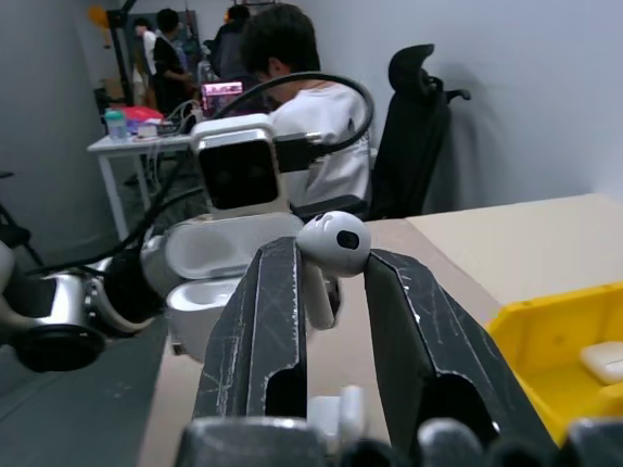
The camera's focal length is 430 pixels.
Depth to the spot at (215, 223), please.

0.223m

Report the depth value at the spot at (24, 304).

0.320m

Compute the depth of the spot at (416, 316) in camera coordinates.

0.069m

In this picture, how far from the camera is the spot at (208, 281)?

0.216m

How far away from the viewer does the spot at (256, 57) sit?

1.182m

Identify whichever of the spot at (431, 415) and the spot at (576, 327) lies farther from the camera.

The spot at (576, 327)

